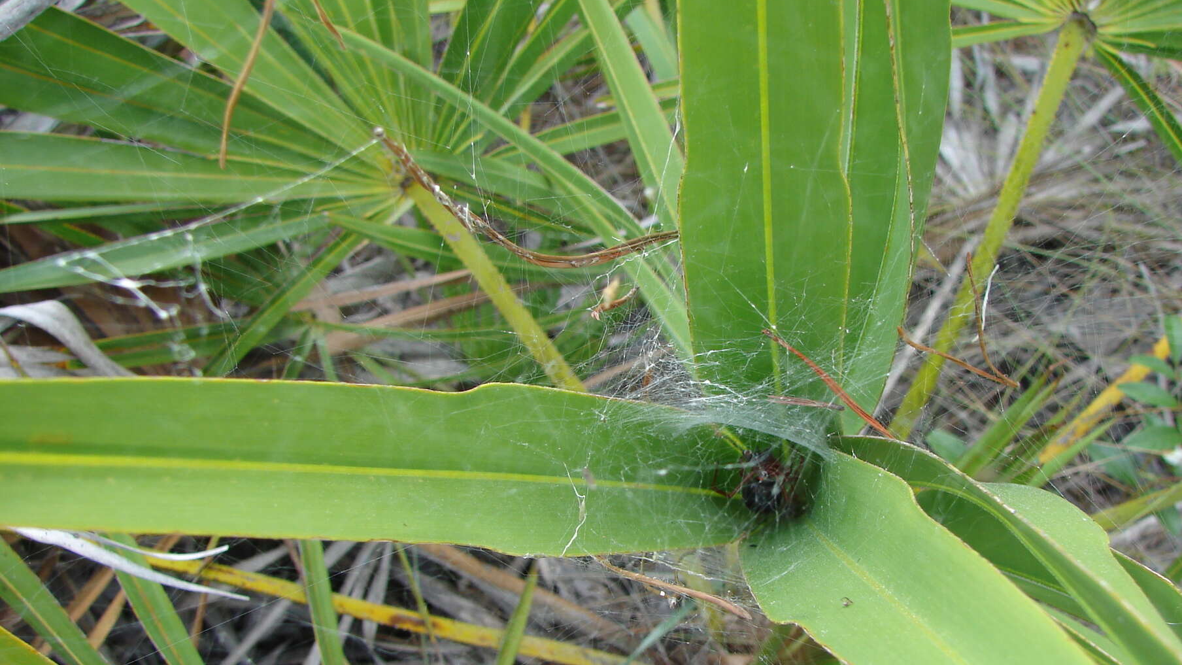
Compared with the brown twig at (x=504, y=240), is the plant stem at (x=997, y=217) closer to the camera? Reply YES or NO. Answer: NO.
Compared with the spot at (x=74, y=484), is the spot at (x=792, y=216) closer to the camera? Reply YES or NO. Answer: NO.
Compared with the spot at (x=103, y=492), is the spot at (x=751, y=209) closer to the camera? Reply YES or NO. Answer: NO.
Checking: how far is the plant stem at (x=997, y=217) from the brown twig at (x=504, y=240)? I need it in cm. Answer: 23.2 cm.
